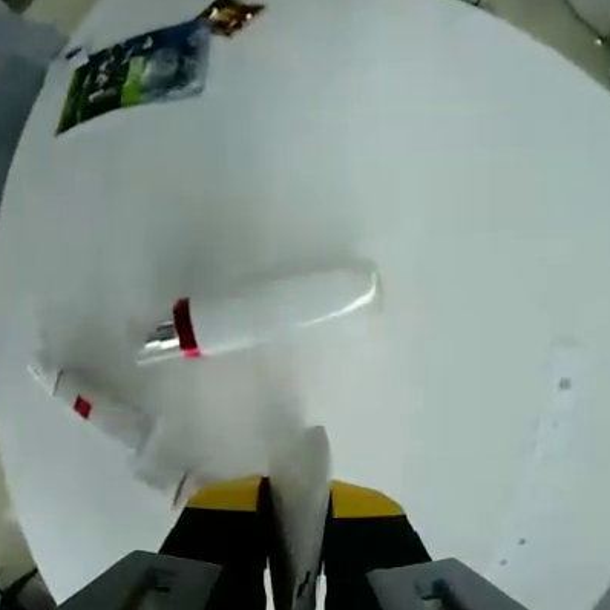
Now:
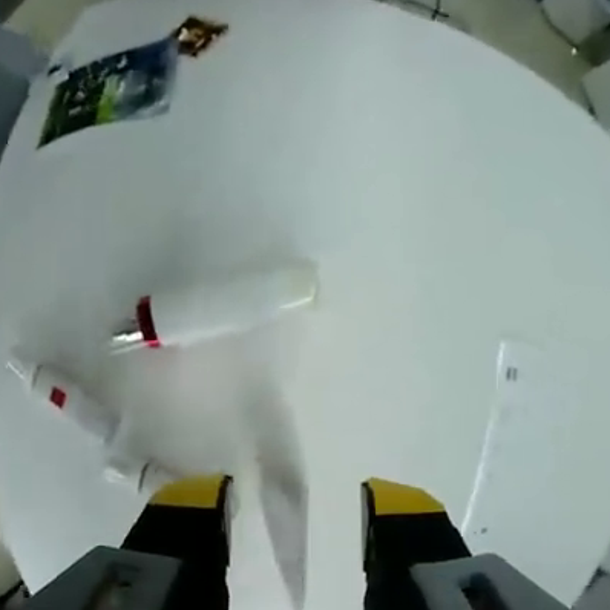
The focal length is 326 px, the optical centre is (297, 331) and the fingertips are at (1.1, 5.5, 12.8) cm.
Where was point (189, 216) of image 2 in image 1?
[228, 209]
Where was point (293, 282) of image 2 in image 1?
[347, 283]
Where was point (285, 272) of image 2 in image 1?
[338, 272]
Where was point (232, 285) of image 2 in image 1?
[280, 288]
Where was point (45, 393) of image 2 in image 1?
[68, 401]
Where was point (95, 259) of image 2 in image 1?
[123, 256]
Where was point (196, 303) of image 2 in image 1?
[240, 307]
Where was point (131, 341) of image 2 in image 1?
[165, 348]
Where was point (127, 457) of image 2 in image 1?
[159, 471]
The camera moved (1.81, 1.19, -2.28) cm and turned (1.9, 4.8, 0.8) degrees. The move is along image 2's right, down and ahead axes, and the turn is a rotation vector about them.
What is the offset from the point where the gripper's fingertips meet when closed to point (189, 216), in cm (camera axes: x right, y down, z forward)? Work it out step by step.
Match in image 1: (228, 209)
Lens distortion: too large to triangulate
Depth ≈ 24.6 cm
Right of the camera ≈ -8.9 cm
Down from the camera ≈ -9.4 cm
From the fingertips = (right, down, depth) − fingertips = (-8.9, -9.4, 24.6) − (1.1, 5.5, 12.8) = (-10.0, -14.9, 11.8) cm
Between the fingers? no
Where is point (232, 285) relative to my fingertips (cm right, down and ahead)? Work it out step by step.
Match in image 1: (280, 288)
Lens distortion: too large to triangulate
Depth ≈ 22.2 cm
Right of the camera = (x − centre x) × depth ÷ focal length = (232 − 297) × 22.2 ÷ 326 = -4.4 cm
Down from the camera = (y − centre y) × depth ÷ focal length = (285 − 331) × 22.2 ÷ 326 = -3.1 cm
From the fingertips = (right, down, depth) − fingertips = (-4.4, -3.1, 22.2) − (1.1, 5.5, 12.8) = (-5.5, -8.6, 9.4) cm
Between the fingers? no
